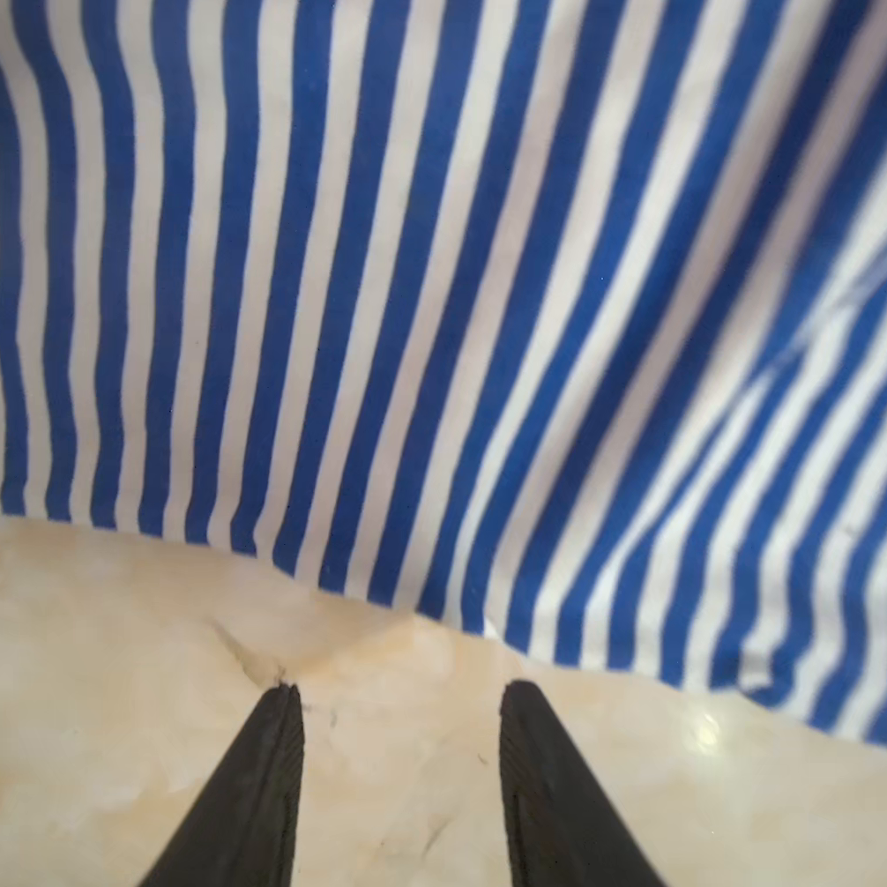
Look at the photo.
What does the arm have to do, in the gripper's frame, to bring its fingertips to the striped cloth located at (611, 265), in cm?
Right: 3.4 centimeters, up: 6.4 centimeters and forward: 2.6 centimeters

